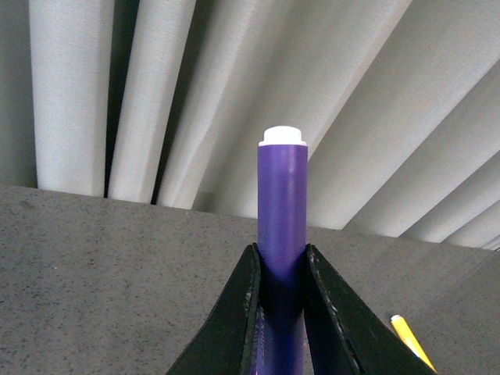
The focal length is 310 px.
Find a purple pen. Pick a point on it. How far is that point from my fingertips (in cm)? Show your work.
Where the fingertips would meet: pixel (277, 257), depth ~ 10.2 cm
Purple pen: pixel (282, 155), depth ~ 8.7 cm
Forward = object depth - fingertip depth = 8.7 - 10.2 = -1.5 cm
Right of the fingertips ~ 0.0 cm
Down from the fingertips ~ -3.1 cm
Straight-line distance = sqrt(forward**2 + right**2 + down**2) = sqrt((-1.5)**2 + 0.0**2 + (-3.1)**2) = 3.4 cm
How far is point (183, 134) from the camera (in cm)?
34.9
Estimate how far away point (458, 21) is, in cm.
31.9
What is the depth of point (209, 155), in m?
0.372
